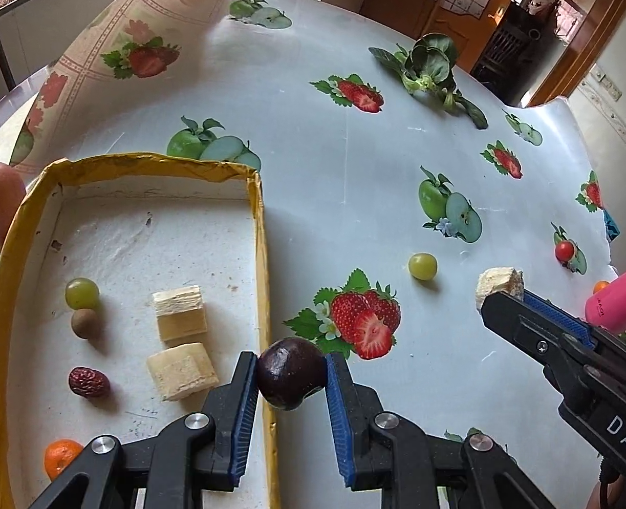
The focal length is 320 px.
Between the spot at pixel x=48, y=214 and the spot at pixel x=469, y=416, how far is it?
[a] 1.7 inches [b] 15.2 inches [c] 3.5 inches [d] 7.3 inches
[b] 15.2 inches
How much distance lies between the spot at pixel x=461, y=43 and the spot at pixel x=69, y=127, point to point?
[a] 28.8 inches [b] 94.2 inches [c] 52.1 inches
[b] 94.2 inches
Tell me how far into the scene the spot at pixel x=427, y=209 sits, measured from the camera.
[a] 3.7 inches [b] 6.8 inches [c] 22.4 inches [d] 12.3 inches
[d] 12.3 inches
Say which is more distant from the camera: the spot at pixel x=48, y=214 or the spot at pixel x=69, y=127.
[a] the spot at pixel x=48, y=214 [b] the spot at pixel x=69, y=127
[b] the spot at pixel x=69, y=127
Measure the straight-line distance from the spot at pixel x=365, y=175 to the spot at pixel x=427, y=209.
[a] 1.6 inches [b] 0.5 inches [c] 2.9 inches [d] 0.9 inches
[c] 2.9 inches
